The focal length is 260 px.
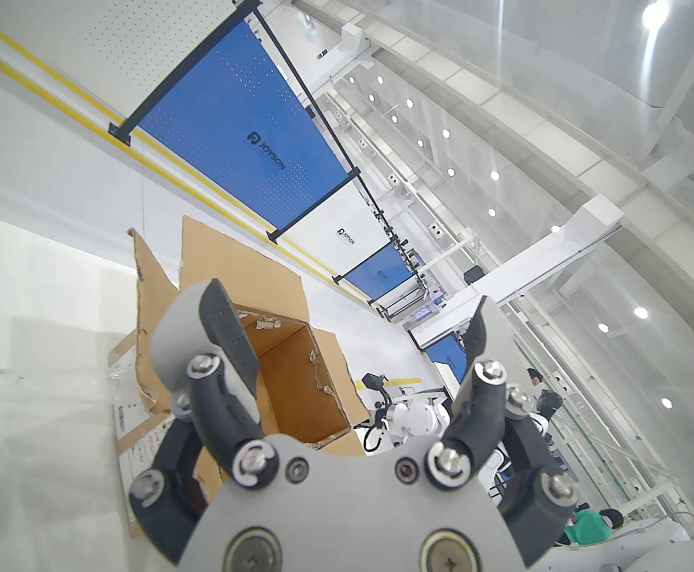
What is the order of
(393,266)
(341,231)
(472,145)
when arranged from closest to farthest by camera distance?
(341,231)
(393,266)
(472,145)

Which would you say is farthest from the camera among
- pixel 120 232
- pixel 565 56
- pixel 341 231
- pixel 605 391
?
pixel 605 391

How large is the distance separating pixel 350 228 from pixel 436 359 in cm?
518.6

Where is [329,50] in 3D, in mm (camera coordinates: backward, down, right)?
(-9405, -8832, -692)

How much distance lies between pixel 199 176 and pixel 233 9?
1.141 meters

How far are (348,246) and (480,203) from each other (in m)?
7.502

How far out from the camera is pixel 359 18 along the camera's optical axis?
9.589 m

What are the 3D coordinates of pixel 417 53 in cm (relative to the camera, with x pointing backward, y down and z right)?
(-855.0, -801.3, 240.7)

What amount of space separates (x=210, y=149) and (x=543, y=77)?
861.1 centimetres

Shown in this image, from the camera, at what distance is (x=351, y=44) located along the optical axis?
29.782 feet

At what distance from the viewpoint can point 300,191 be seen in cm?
256.4

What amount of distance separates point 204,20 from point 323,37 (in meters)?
11.070

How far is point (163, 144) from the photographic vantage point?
5.884ft

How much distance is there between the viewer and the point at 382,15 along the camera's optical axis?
29.328 ft

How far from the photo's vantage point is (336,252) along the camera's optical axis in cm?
358.7

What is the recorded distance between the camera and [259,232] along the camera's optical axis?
2.655 meters

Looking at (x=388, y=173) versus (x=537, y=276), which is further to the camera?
(x=388, y=173)

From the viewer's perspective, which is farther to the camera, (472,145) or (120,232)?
(472,145)

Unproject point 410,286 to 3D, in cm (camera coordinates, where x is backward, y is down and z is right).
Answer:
(-552.8, 1.5, 135.9)

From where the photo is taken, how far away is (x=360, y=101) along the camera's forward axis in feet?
34.287

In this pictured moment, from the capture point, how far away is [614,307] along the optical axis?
6.380 meters

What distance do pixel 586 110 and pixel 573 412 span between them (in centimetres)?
831.8

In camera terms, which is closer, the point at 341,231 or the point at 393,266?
the point at 341,231
